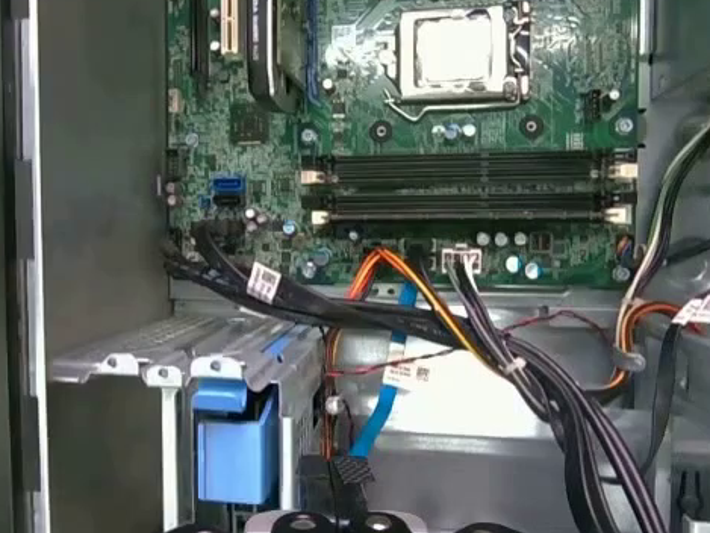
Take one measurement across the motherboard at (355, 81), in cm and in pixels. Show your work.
Real size ≈ 24.3 cm
Endpoints: (168, 79), (636, 84)
Apparent size = √((636 - 168)² + (84 - 79)²) = 468 px
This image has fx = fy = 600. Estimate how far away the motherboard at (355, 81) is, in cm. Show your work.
Depth = focal length × real size / apparent size = 600 × 24.3 / 468 = 31.2 cm
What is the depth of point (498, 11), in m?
0.298
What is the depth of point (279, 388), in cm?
20.2
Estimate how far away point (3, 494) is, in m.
0.191
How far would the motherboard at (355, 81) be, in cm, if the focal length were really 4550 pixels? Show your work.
Depth = focal length × real size / apparent size = 4550 × 24.3 / 468 = 236.2 cm
